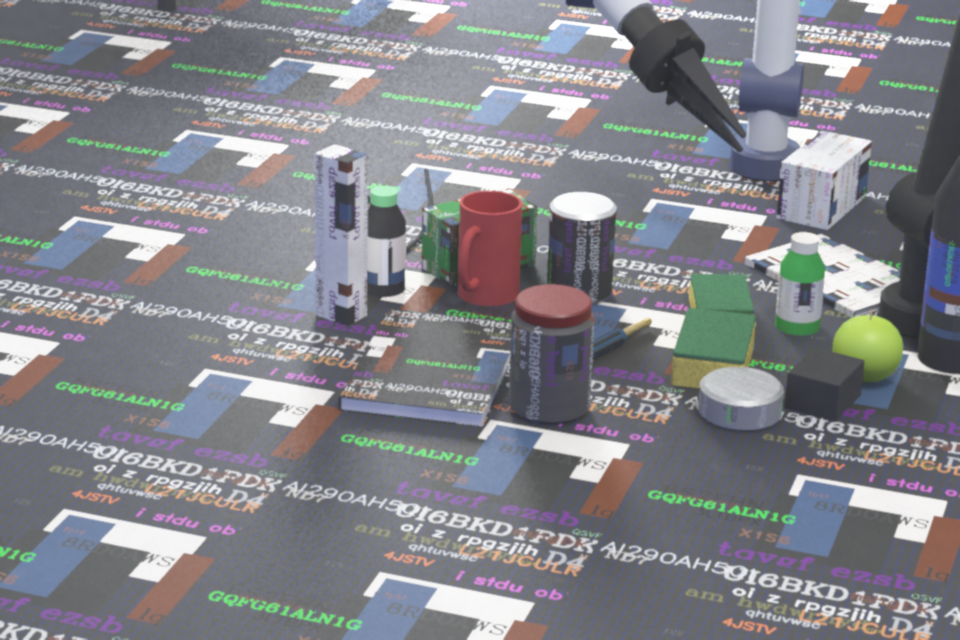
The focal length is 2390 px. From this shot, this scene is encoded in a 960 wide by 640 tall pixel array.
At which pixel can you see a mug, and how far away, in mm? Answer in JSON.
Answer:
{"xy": [489, 247], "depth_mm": 2636}

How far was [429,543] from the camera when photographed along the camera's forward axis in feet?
7.201

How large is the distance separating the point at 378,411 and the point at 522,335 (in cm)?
17.0

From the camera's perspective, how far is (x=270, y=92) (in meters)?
3.276

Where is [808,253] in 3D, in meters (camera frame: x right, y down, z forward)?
(0.355, -0.072, 2.586)

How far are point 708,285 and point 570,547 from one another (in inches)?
21.67

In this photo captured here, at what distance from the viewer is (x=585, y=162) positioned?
10.065ft

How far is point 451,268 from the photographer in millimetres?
2702

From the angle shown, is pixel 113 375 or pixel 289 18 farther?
pixel 289 18

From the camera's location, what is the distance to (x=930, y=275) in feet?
8.266

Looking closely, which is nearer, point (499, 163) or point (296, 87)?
point (499, 163)

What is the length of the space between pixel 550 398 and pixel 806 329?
0.368 metres

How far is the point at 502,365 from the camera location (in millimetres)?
2496

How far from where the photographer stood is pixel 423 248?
2.741m

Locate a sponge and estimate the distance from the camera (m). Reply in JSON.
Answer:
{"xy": [711, 344], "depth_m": 2.498}

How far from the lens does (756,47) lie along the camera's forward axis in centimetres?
298.5

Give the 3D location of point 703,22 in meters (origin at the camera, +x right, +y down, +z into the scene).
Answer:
(0.337, -0.448, 3.600)

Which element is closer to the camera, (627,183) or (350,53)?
(627,183)

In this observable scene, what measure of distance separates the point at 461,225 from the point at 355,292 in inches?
5.69
